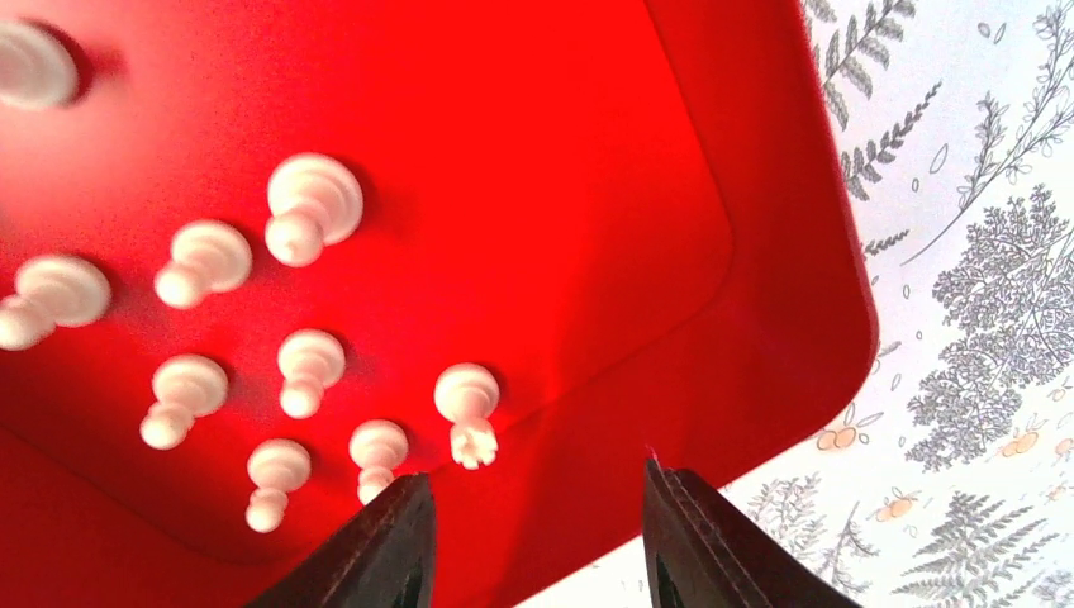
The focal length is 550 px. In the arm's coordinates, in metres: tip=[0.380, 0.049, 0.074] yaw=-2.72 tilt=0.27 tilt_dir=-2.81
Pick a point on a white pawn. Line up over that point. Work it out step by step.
White pawn: at (61, 285)
Spot straight below the gripper: (493, 337)
Error right in the picture ≈ -0.091 m
Error up in the picture ≈ 0.029 m
Picture right, in the arm's axes = (cos(yaw), sin(yaw)) = (cos(-2.72), sin(-2.72)) = (-0.912, -0.409)
Picture up, in the arm's axes = (-sin(yaw), cos(yaw)) = (0.409, -0.912)
Move = error right * picture right + error up * picture up = -0.091 * (-0.912, -0.409) + 0.029 * (0.409, -0.912) = (0.095, 0.011) m
Goal = tip + move = (0.380, 0.049) + (0.095, 0.011) = (0.475, 0.060) m
Length of the move = sqrt(0.095^2 + 0.011^2) = 0.096 m
Lined up to begin with (within 0.02 m)? 0.096 >= 0.02, so no
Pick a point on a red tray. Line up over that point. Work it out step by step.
Red tray: at (602, 246)
Spot straight below the gripper: (493, 337)
Error right in the picture ≈ 0.030 m
Error up in the picture ≈ 0.023 m
Picture right, in the arm's axes = (cos(yaw), sin(yaw)) = (cos(-2.72), sin(-2.72)) = (-0.912, -0.409)
Picture up, in the arm's axes = (-sin(yaw), cos(yaw)) = (0.409, -0.912)
Move = error right * picture right + error up * picture up = 0.030 * (-0.912, -0.409) + 0.023 * (0.409, -0.912) = (-0.018, -0.033) m
Goal = tip + move = (0.380, 0.049) + (-0.018, -0.033) = (0.362, 0.016) m
Length of the move = sqrt((-0.018)^2 + (-0.033)^2) = 0.038 m
Lined up to begin with (within 0.02 m)? 0.038 >= 0.02, so no
